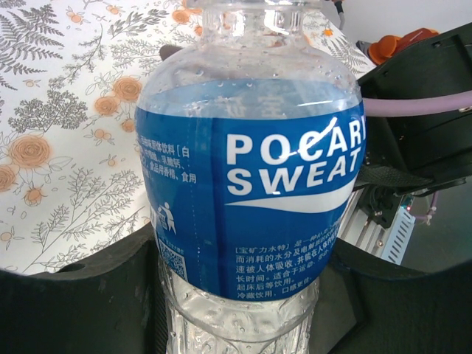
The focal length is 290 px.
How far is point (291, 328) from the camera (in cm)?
9.3
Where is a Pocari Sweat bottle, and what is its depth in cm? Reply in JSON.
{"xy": [251, 162], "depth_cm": 6.1}
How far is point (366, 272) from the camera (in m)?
0.072
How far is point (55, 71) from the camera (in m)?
0.374
